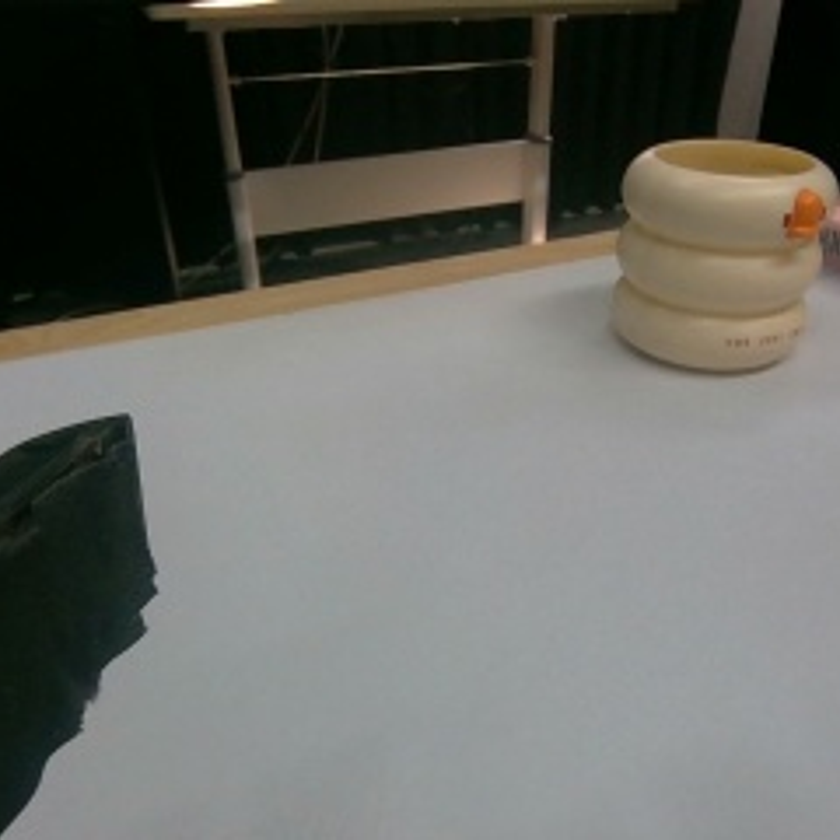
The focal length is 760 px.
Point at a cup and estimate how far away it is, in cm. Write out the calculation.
Position in the image: (729, 201)
Edge pixels: (621, 245), (820, 264)
Size in pixels = √((820 − 621)² + (264 − 245)²) = 200 px
Actual size ≈ 9.6 cm
Depth = focal length × actual size ÷ size in pixels = 760 × 9.6 ÷ 200 = 36.5 cm
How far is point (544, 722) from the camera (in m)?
0.22
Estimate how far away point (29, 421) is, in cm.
35.8
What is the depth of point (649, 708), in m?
0.22
